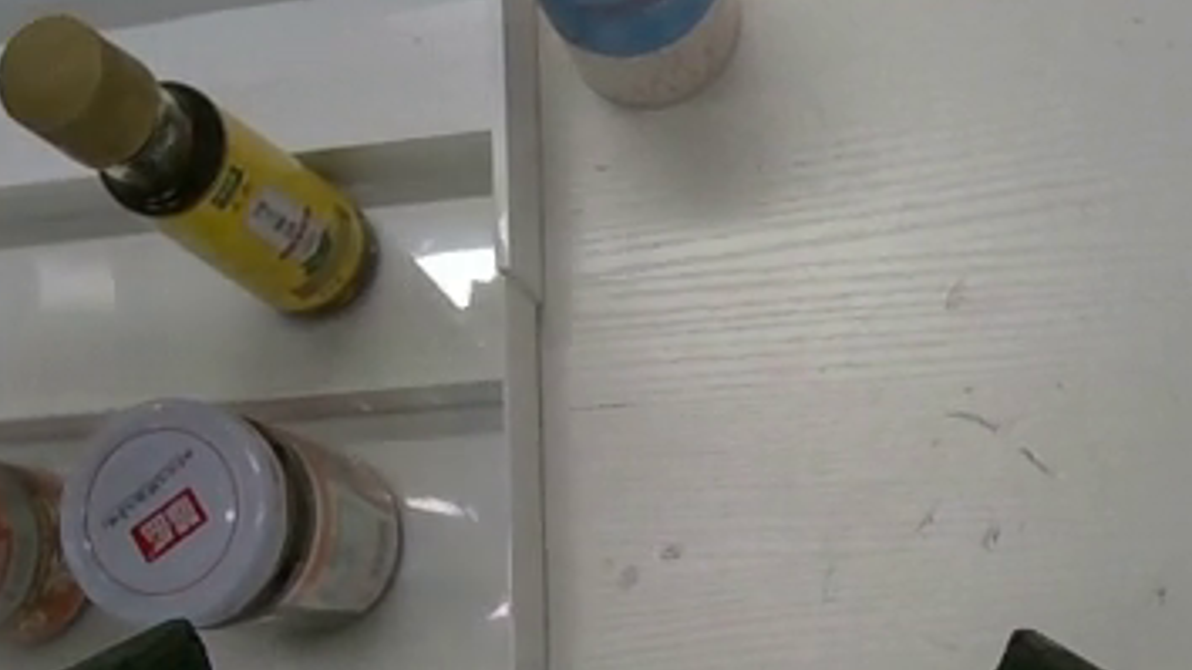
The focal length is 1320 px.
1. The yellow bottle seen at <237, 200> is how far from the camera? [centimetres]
Close to 36.0 centimetres.
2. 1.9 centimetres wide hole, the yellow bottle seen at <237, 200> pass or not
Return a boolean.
False
